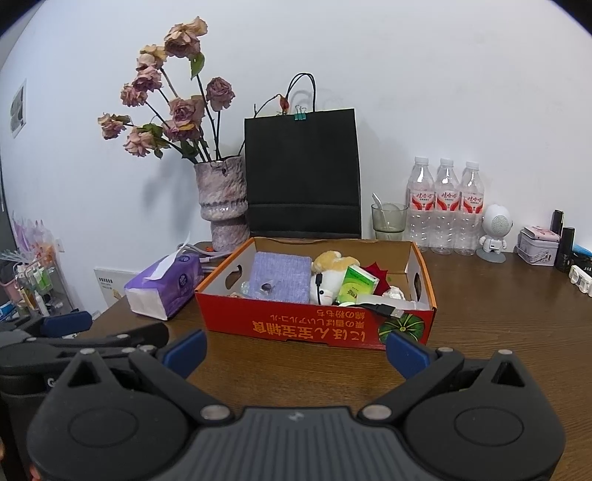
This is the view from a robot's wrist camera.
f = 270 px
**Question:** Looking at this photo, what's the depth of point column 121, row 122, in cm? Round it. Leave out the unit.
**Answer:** 53

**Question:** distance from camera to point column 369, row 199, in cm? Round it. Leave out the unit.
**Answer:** 66

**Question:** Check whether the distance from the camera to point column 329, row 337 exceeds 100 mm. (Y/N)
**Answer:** Y

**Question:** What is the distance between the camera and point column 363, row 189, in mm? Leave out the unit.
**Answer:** 650

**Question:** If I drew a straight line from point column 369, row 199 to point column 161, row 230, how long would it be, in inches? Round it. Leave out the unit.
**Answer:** 28

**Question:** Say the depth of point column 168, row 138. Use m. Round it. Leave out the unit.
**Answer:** 0.60

